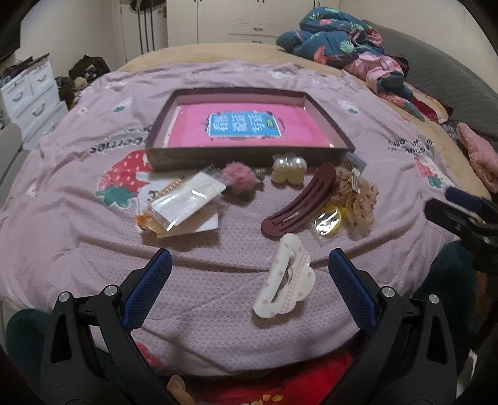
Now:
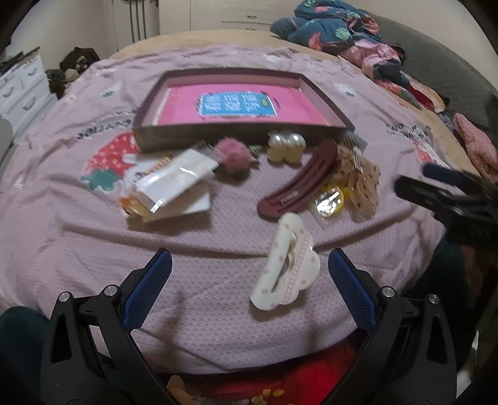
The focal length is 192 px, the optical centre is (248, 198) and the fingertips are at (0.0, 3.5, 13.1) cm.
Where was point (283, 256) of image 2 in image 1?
[283, 271]
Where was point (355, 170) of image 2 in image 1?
[352, 191]
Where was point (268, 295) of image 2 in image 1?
[268, 305]
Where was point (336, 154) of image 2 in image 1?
[334, 177]
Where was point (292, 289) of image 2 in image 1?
[290, 300]
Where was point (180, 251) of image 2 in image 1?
[191, 265]
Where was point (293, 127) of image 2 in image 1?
[295, 150]
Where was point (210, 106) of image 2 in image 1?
[218, 126]
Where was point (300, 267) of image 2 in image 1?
[298, 281]
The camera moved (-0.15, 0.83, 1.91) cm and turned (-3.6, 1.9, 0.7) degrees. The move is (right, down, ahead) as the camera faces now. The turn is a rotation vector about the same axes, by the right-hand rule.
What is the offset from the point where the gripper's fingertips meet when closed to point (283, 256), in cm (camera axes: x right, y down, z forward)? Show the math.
Match in image 1: (283, 271)
Lens distortion: small
With the camera's turn undone = (283, 271) rotated by (3.6, -1.9, -0.7) degrees = (277, 257)
Disparity in x = 277 − 283 = -6 px, too small to triangulate
Estimated depth ≈ 13.3 cm
Right of the camera ≈ 2.5 cm
Down from the camera ≈ 4.2 cm
From the fingertips = (right, down, depth) − fingertips = (2.5, 4.2, 13.3) − (0.0, 3.5, 13.1) = (2.5, 0.7, 0.2) cm
Is that point where the fingertips would close? maybe
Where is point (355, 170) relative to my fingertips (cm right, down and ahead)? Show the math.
Match in image 1: (352, 191)
Lens distortion: noticeable, but triangulation still works here
With the camera's turn undone = (352, 191) rotated by (3.6, -1.9, -0.7) degrees = (344, 178)
Disparity in x = 344 − 355 = -11 px
Pixels from centre = 344 − 248 = 96 px
Depth = (focal length × move right − pixels from centre × move ahead) / disparity = (192 × (-0.15) − 96 × 1.91) / (-11) = (-28.8 − 183.36) / (-11) = -212.16 / (-11) = 19.3 cm
Right of the camera ≈ 12.1 cm
Down from the camera ≈ -3.2 cm
From the fingertips = (right, down, depth) − fingertips = (12.1, -3.2, 19.3) − (0.0, 3.5, 13.1) = (12.1, -6.7, 6.2) cm
Is that point where the fingertips would close? no
